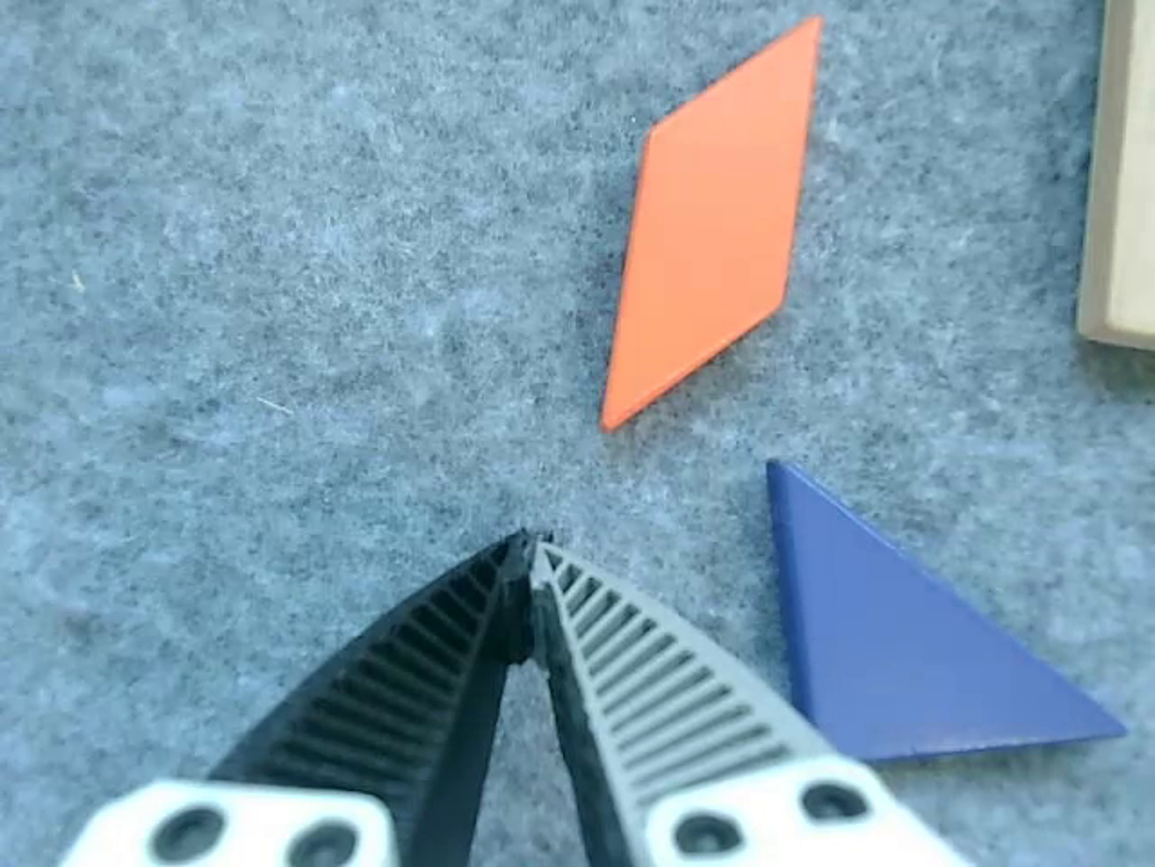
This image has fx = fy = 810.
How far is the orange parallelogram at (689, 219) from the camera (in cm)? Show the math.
Actual size ~ 2.5 cm
Endpoints: (633, 211), (792, 236)
Size in pixels = sqrt((792 - 633)**2 + (236 - 211)**2) = 161 px
Distance from the camera = focal length * actual size / size in pixels = 810 * 2.5 / 161 = 12.6 cm
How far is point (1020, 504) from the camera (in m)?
0.13
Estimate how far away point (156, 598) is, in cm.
13.2
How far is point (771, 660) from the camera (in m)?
0.13
